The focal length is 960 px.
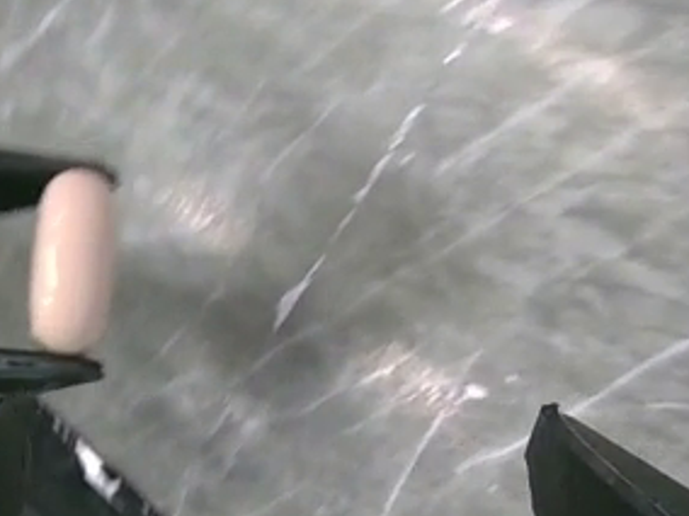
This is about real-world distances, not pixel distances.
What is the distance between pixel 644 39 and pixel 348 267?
0.142 metres

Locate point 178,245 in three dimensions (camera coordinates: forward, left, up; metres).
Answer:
(0.427, 0.075, 0.005)

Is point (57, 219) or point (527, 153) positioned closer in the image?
point (57, 219)

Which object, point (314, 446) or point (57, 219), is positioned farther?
point (314, 446)

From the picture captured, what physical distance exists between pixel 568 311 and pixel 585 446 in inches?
9.67

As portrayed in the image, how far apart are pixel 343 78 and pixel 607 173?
0.376 feet

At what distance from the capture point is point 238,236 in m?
0.416

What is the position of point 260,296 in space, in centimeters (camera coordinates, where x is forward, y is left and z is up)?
(41.0, 3.6, -1.7)

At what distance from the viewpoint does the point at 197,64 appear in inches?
16.81

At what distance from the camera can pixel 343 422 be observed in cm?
39.4

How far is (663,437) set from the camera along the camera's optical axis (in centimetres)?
34.7

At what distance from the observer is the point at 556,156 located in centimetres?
36.7

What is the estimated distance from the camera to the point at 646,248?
1.158 feet

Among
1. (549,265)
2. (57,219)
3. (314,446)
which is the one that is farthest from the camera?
(314,446)

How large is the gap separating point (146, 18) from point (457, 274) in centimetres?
18.7

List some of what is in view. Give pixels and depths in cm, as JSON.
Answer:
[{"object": "held case", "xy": [71, 260], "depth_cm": 25.9}]

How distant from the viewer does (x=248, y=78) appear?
418 mm

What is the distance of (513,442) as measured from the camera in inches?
14.47
